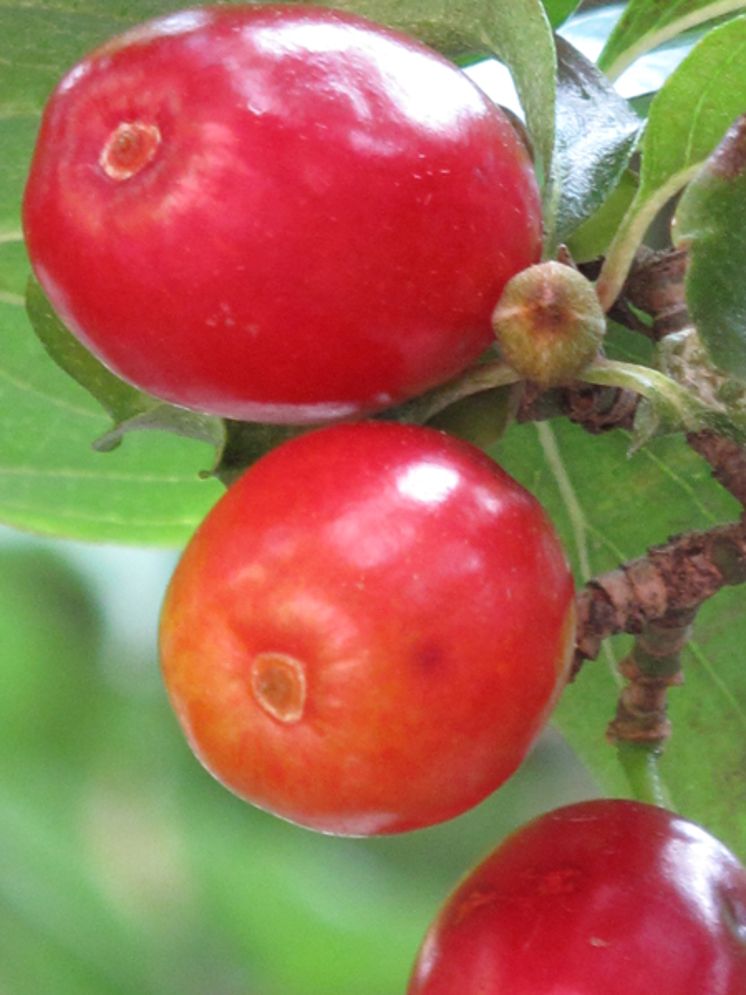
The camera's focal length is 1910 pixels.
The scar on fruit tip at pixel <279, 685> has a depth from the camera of 56mm.
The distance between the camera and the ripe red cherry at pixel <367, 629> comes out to 55mm.
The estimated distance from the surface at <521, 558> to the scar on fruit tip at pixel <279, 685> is 8mm.
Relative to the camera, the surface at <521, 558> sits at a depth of 59mm.
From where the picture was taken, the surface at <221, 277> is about 57mm away.
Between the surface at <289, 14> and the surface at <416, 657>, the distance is 20mm.
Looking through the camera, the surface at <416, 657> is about 56mm away.
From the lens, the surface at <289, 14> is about 59mm away.
